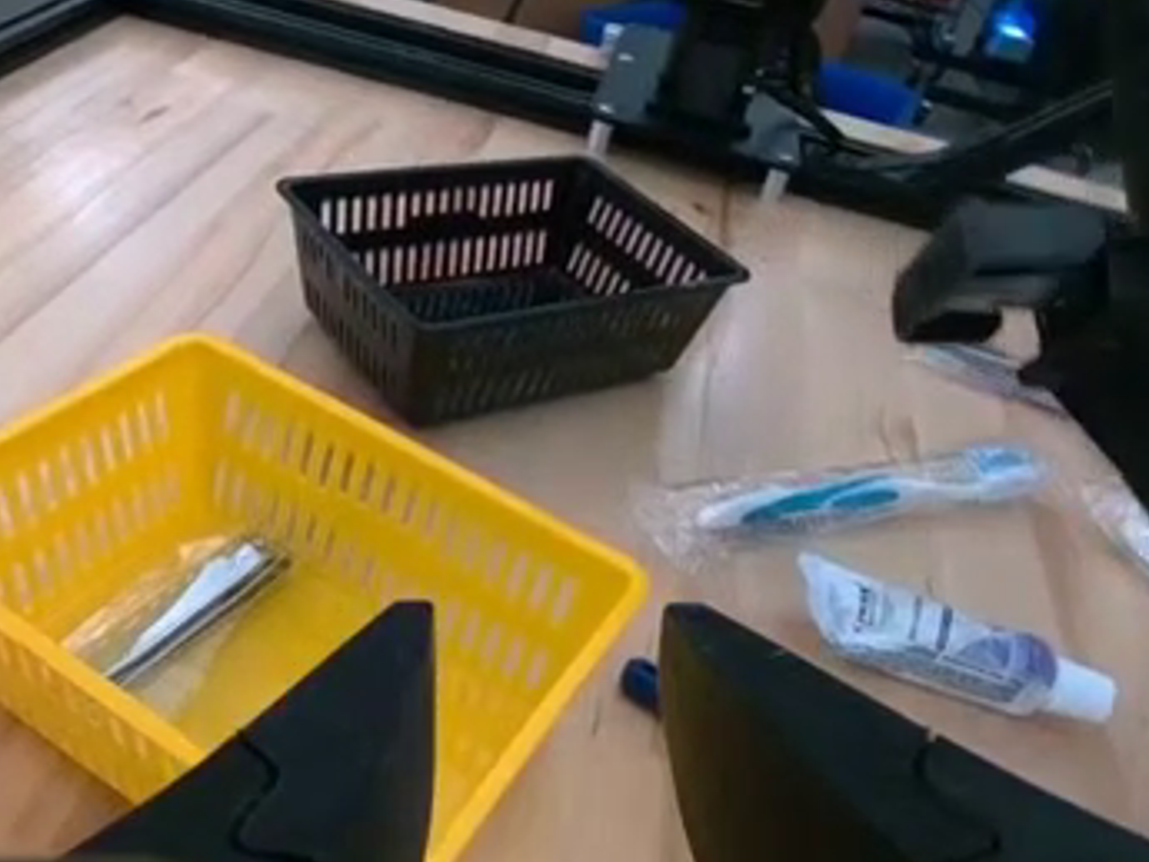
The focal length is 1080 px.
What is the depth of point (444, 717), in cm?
29.3
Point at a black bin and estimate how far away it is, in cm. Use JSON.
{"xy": [487, 244], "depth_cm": 47.4}
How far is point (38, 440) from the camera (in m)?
0.273
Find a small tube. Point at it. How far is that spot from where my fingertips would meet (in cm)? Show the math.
Where the fingertips would meet: at (555, 661), depth ≈ 11.0 cm
Small tube: at (900, 634), depth ≈ 33.8 cm
Forward = object depth - fingertip depth = 33.8 - 11.0 = 22.8 cm
Right of the fingertips ≈ 13.0 cm
Down from the fingertips ≈ 3.1 cm
Distance = sqrt(forward^2 + right^2 + down^2) = sqrt(22.8^2 + 13.0^2 + 3.1^2) = 26.4 cm
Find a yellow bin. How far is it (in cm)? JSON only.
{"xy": [198, 447], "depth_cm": 32.3}
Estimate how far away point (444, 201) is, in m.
0.451
